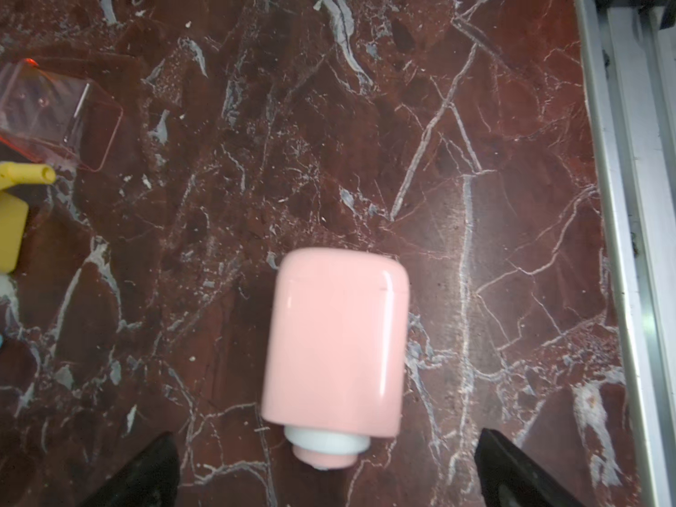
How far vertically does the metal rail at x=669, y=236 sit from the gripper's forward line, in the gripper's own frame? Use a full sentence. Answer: In the gripper frame, the vertical correction needed to align with the metal rail at x=669, y=236 is 0.7 inches up.
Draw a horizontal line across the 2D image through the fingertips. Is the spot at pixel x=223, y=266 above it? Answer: Yes.
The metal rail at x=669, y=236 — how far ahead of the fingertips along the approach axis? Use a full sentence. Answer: For the fingertips to be even with the metal rail at x=669, y=236, the arm must advance 4.8 inches.
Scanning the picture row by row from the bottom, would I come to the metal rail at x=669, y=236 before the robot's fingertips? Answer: No.
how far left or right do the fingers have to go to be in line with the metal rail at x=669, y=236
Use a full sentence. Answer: For the fingers to line up with the metal rail at x=669, y=236, the hand should shift 8.7 inches right.
